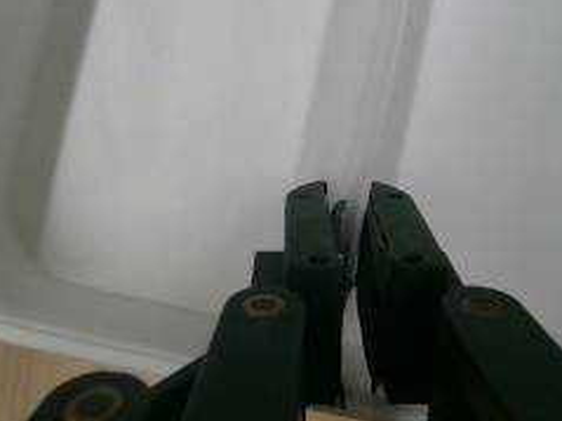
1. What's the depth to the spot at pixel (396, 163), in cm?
roughly 19.0 cm
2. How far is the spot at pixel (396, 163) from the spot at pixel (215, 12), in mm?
roughly 88 mm
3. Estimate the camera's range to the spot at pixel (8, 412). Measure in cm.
roughly 21.6 cm
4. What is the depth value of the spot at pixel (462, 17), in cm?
roughly 18.9 cm
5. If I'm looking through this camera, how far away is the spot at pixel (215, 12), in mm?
roughly 190 mm
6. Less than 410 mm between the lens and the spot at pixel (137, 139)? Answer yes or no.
yes
